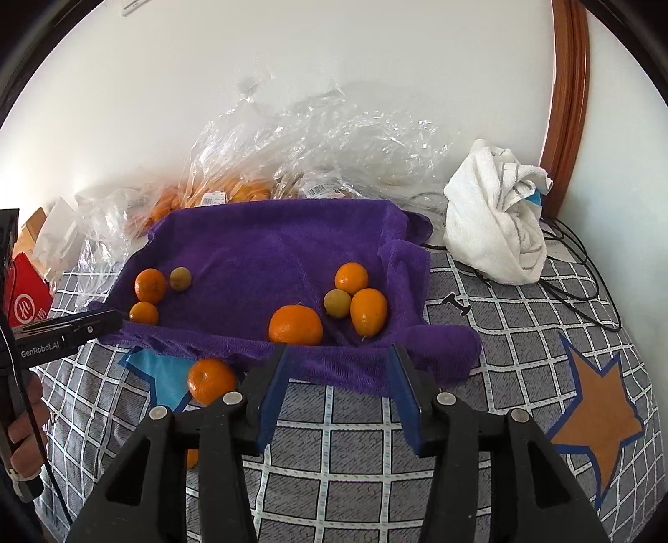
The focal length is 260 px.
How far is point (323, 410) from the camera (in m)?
0.175
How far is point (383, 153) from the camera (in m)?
0.337
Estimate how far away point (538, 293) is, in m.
0.236
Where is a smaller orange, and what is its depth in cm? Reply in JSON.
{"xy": [145, 313], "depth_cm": 20.5}
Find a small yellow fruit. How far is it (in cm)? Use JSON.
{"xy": [337, 300], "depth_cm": 21.7}
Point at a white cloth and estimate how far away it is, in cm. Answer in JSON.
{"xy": [492, 229], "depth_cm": 21.9}
